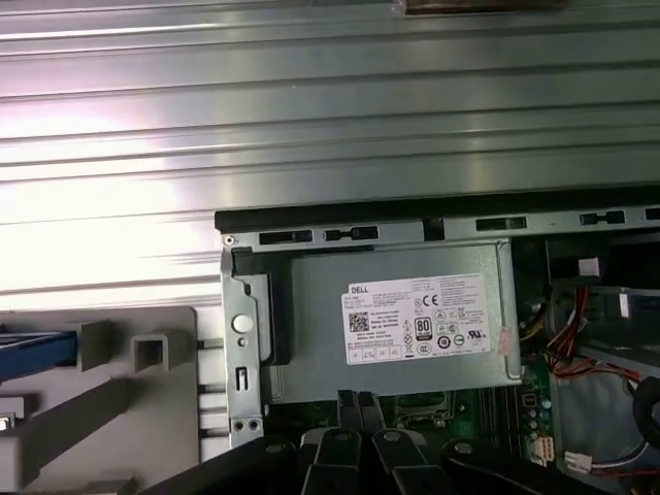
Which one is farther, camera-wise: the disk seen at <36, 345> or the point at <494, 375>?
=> The disk seen at <36, 345>
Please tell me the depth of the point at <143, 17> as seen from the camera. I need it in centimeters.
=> Around 38.5 cm
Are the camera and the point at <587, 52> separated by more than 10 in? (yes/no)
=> Yes
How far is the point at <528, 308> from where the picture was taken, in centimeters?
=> Around 31.5 cm
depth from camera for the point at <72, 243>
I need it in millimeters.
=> Around 371 mm
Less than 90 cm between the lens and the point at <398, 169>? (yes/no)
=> Yes
